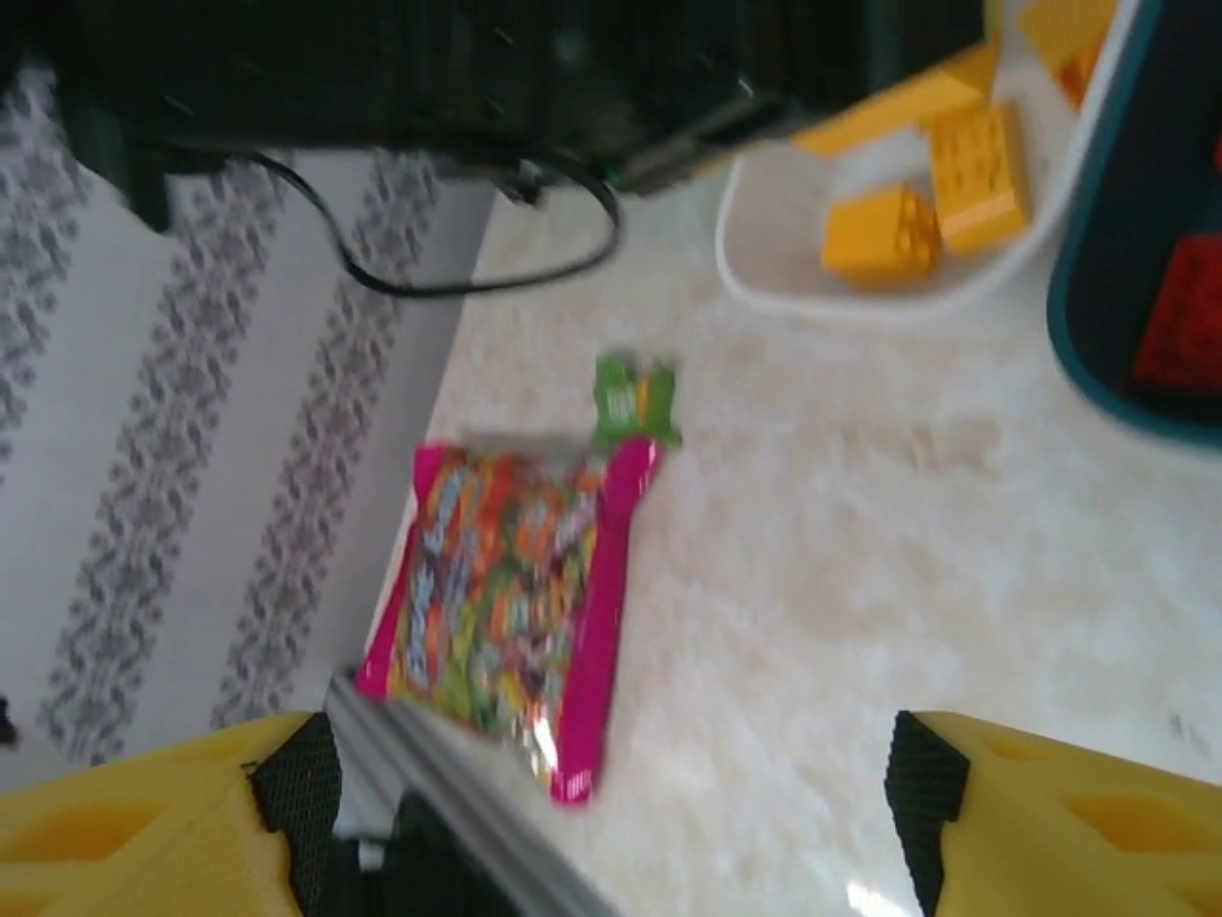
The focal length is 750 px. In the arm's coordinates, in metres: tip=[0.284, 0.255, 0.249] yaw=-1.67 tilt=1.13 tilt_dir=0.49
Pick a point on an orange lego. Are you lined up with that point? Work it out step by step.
Orange lego: at (982, 199)
Spot straight below the gripper: (1188, 765)
Offset right in the picture ≈ -0.008 m
Offset up in the picture ≈ 0.219 m
Picture right, in the arm's axes = (cos(yaw), sin(yaw)) = (cos(-1.67), sin(-1.67)) = (-0.099, -0.995)
Picture up, in the arm's axes = (-sin(yaw), cos(yaw)) = (0.995, -0.099)
Move = offset right × picture right + offset up × picture up = -0.008 × (-0.099, -0.995) + 0.219 × (0.995, -0.099) = (0.219, -0.014) m
New position = tip + move = (0.284, 0.255) + (0.219, -0.014) = (0.503, 0.241) m
Distance to move = √(0.219² + (-0.014)²) = 0.219 m
Lined up (within 0.02 m)? 0.219 ≥ 0.02, so no
